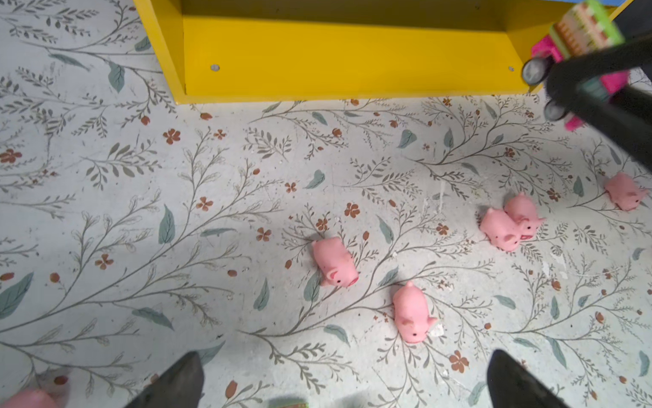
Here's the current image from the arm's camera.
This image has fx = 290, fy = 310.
Range to the spot at 268,171, in inches? Say it as you would aloud.
Twelve inches.

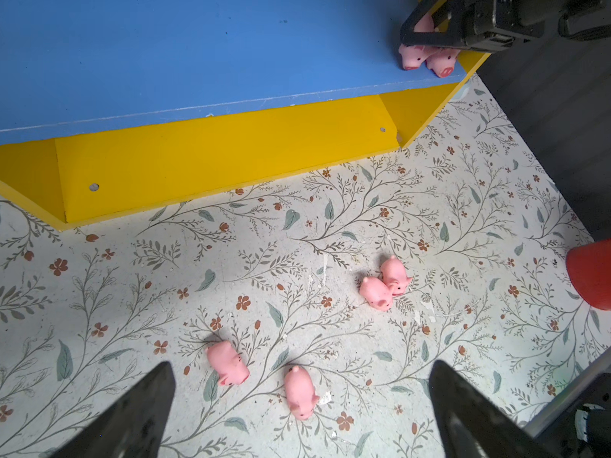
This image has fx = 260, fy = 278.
Range to the spot at 595,343, in inches? Say it as you would aloud.
Sixteen inches.

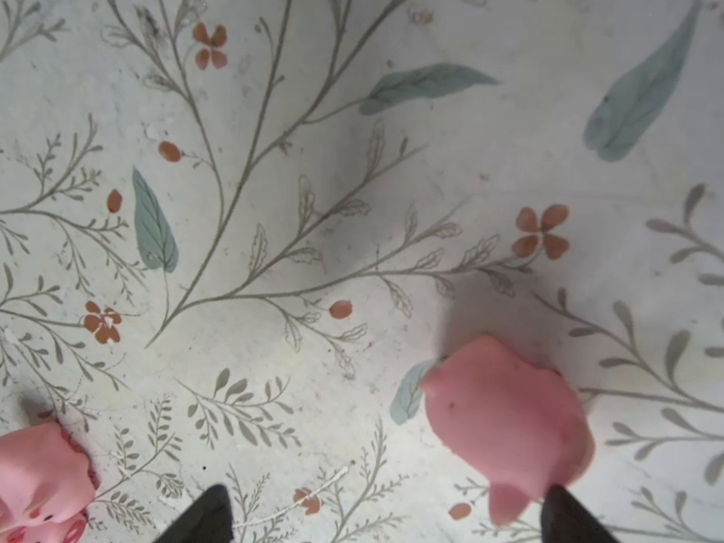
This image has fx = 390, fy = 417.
Range to the spot at 155,39, in inches? Say it as you would aloud.
Five inches.

